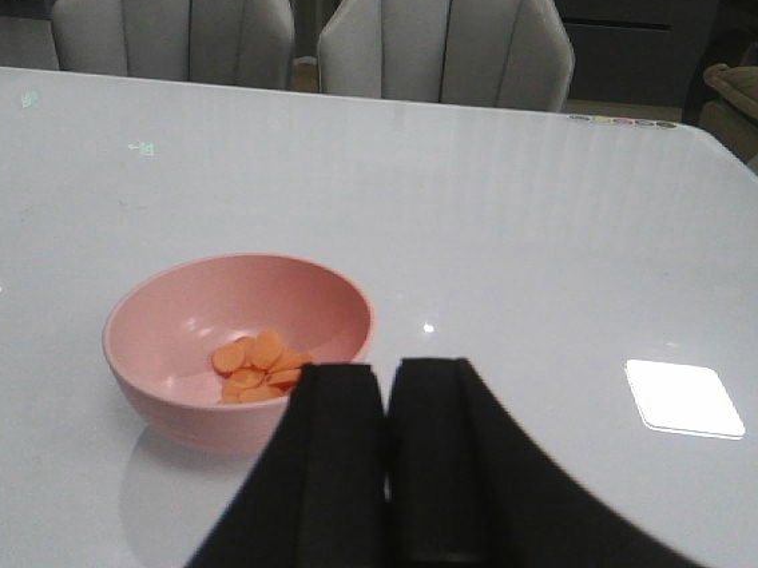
For this image, determine the depth of the bowl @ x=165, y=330. Use a full sentence.
Answer:
By my estimate, the bowl is 36.7 cm from the camera.
Does reaching the bowl mean moving the hand left or right? Use a full sentence.
Answer:
Relative to my fingers, the bowl is on my left.
